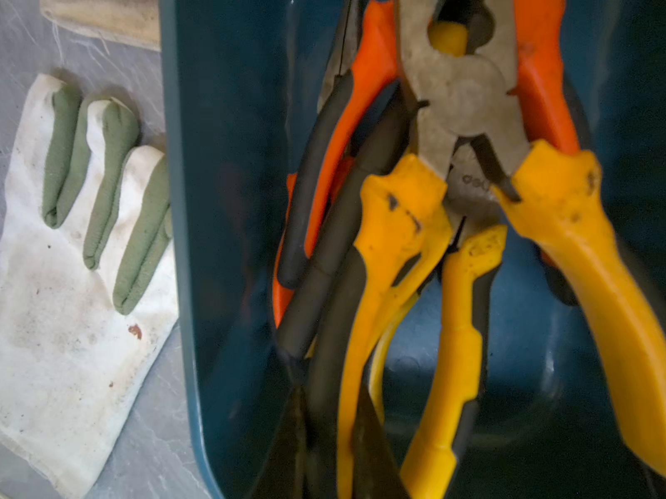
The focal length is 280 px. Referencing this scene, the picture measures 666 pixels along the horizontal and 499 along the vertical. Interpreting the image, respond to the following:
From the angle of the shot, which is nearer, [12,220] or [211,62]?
[211,62]

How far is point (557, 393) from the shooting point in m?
0.137

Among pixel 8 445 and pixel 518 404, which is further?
pixel 8 445

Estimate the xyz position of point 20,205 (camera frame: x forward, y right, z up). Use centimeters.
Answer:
(16.8, -19.9, 2.6)

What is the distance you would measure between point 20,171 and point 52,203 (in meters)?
0.027

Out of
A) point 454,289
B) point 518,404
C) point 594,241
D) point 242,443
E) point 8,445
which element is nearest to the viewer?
point 594,241

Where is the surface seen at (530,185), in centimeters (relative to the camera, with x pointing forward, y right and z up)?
(7.0, 4.8, 1.5)

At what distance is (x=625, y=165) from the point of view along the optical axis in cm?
10.9

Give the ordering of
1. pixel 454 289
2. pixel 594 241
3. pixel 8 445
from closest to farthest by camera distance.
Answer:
pixel 594 241 → pixel 454 289 → pixel 8 445

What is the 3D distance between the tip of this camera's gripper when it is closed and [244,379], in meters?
0.044

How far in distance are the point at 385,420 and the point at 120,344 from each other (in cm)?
16.9

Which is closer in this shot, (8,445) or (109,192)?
(109,192)

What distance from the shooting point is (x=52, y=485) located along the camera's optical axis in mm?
223

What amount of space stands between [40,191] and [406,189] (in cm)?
21.5

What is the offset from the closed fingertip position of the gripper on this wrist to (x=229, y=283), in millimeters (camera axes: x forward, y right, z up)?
(11, -37, 35)

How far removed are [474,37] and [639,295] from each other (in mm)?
72

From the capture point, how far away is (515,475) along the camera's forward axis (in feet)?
0.435

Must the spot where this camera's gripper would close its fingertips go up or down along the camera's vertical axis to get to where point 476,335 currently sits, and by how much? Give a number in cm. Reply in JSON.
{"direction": "up", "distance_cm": 2.2}

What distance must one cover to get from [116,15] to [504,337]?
25.0 cm

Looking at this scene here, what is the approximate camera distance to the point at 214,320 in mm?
101

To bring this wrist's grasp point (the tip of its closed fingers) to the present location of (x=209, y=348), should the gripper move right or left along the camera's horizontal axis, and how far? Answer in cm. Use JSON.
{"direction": "left", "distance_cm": 4.1}

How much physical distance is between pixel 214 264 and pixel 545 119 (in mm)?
108

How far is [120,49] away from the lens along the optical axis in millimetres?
148

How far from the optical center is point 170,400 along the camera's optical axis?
7.36 inches

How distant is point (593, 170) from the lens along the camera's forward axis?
0.229ft

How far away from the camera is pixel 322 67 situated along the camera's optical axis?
0.130m

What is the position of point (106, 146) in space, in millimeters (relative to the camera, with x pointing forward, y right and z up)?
(146, -124, 53)
